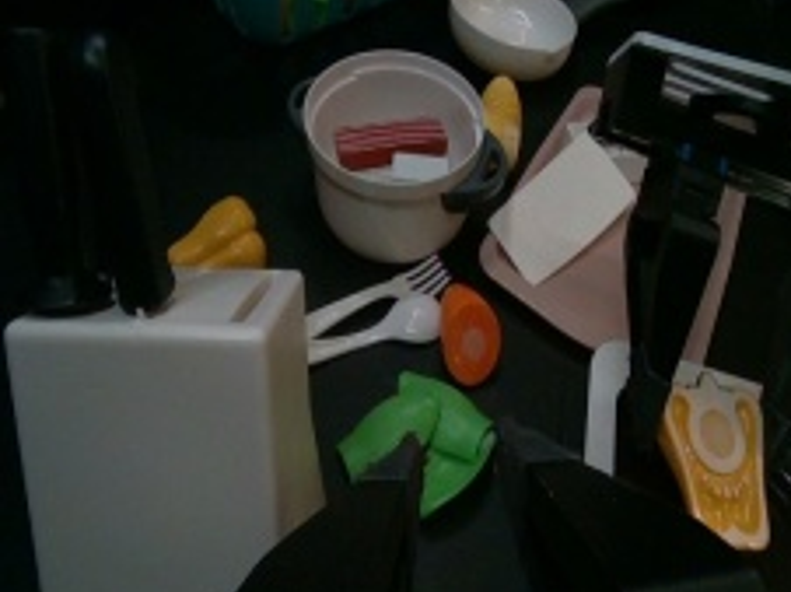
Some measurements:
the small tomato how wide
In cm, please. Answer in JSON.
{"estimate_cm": 3.1}
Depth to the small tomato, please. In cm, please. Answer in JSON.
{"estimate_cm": 28.4}
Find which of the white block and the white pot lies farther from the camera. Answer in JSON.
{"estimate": "white pot"}
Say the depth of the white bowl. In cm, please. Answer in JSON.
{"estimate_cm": 45.0}
